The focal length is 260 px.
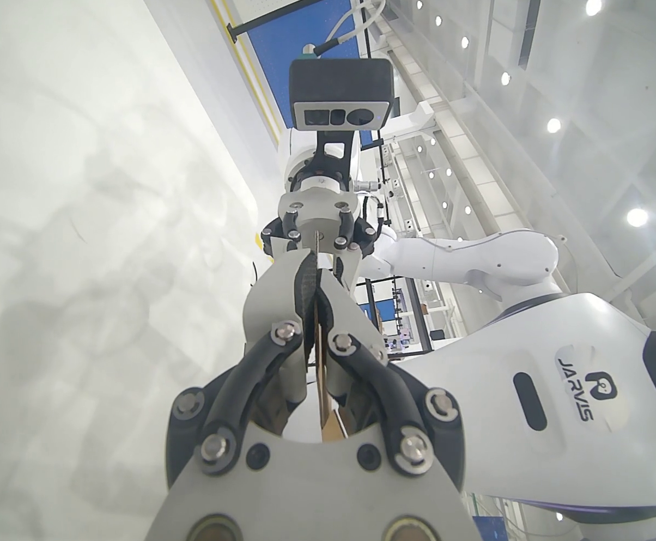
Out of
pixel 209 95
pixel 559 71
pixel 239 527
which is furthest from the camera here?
pixel 559 71

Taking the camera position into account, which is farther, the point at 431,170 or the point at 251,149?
the point at 431,170

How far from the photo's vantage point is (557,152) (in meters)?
3.70

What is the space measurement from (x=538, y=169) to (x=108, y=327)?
547.2 centimetres

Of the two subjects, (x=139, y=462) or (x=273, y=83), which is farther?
(x=273, y=83)

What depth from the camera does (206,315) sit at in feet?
1.16

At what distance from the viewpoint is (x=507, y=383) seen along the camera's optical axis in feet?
1.14

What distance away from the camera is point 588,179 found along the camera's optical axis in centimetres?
336.0

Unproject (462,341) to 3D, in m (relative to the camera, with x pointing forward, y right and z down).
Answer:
(0.434, 0.222, 0.118)

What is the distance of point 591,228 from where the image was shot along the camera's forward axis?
346.6 cm

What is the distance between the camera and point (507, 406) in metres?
0.34

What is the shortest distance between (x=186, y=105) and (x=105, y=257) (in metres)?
0.30

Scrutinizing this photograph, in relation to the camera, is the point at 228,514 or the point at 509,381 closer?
the point at 228,514

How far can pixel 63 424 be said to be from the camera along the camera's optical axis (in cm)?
16.0

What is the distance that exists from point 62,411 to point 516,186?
228.99 inches

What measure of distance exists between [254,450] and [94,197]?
0.892 ft

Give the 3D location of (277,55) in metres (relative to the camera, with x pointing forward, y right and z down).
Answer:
(2.280, -0.458, -1.943)

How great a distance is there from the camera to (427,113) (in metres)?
5.63

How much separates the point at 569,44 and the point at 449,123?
8.156 feet

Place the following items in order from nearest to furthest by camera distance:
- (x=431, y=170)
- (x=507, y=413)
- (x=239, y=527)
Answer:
(x=239, y=527)
(x=507, y=413)
(x=431, y=170)

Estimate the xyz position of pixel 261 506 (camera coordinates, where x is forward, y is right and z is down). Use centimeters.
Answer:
(4.8, -1.3, 4.6)

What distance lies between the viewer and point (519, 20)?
3519mm

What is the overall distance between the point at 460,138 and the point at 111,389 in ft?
21.29
